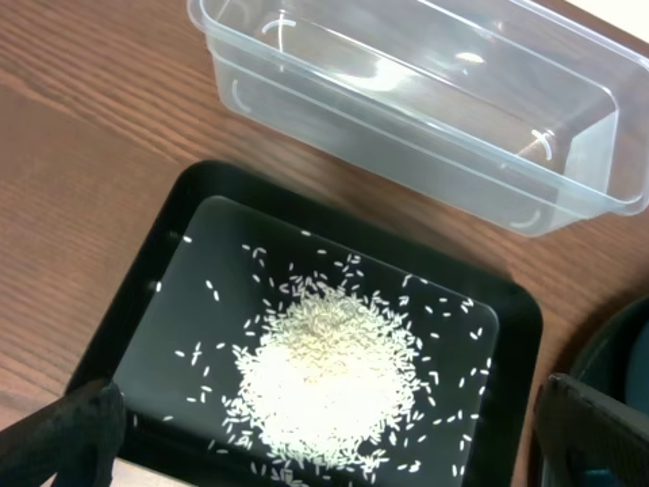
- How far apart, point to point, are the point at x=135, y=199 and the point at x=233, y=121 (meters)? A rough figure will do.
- 0.10m
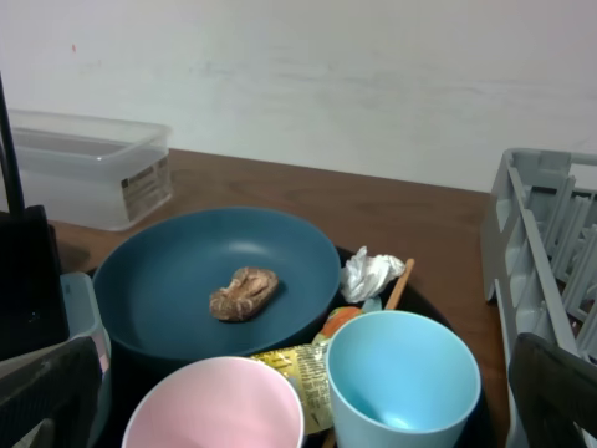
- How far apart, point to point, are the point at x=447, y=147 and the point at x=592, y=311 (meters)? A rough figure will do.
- 0.33m
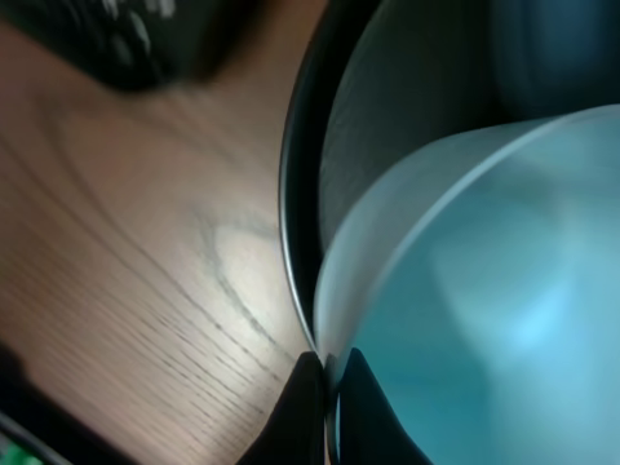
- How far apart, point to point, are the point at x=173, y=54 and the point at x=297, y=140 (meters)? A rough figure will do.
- 0.08m
